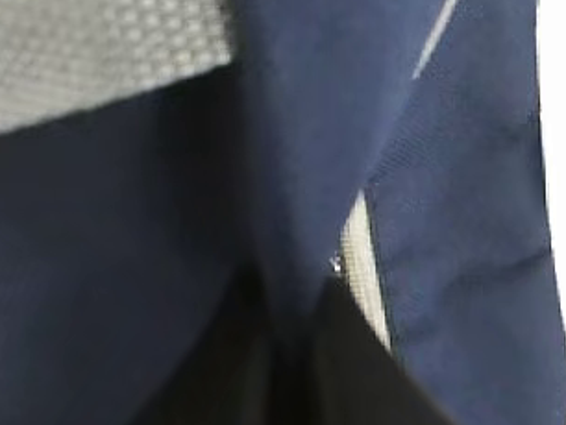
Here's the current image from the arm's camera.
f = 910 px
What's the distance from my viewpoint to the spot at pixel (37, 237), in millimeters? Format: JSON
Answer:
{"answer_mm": 119}
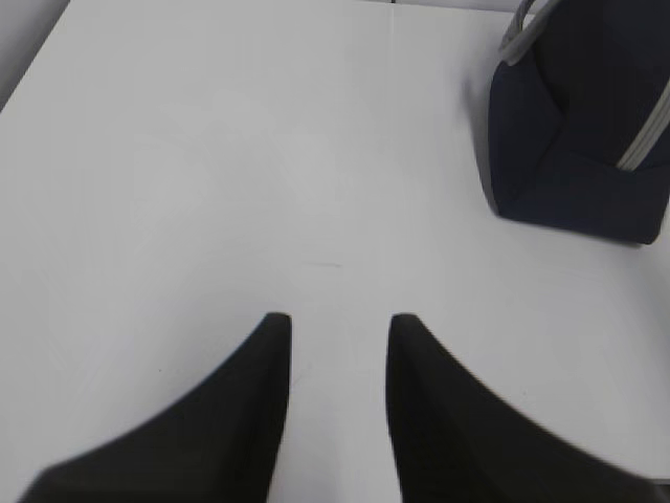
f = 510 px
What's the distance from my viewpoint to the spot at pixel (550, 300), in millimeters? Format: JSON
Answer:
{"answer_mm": 405}
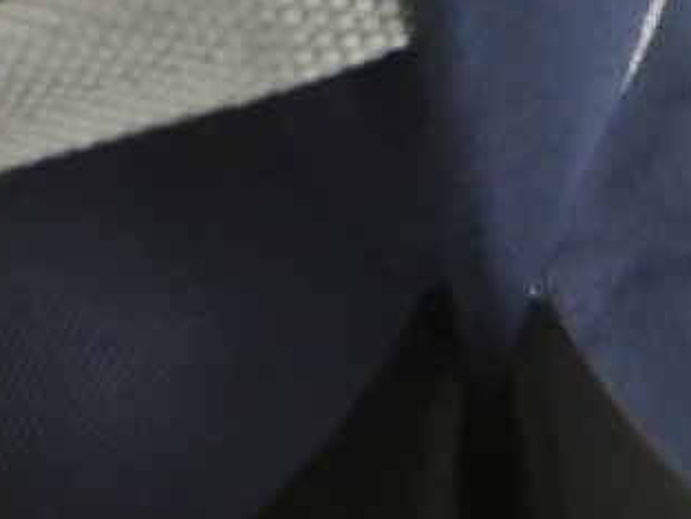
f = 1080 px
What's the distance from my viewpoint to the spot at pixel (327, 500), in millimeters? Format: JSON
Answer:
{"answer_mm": 79}
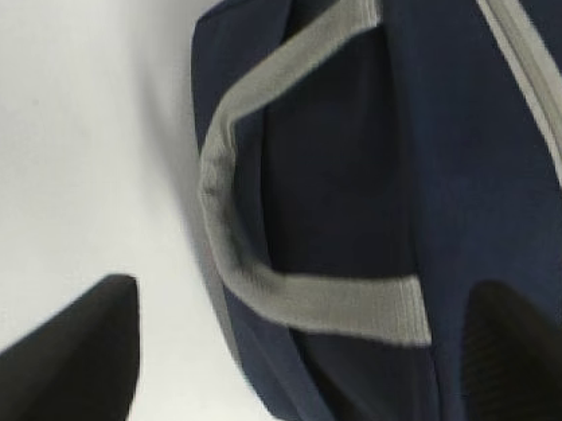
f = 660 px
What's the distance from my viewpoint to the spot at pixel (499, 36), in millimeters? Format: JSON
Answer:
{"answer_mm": 205}
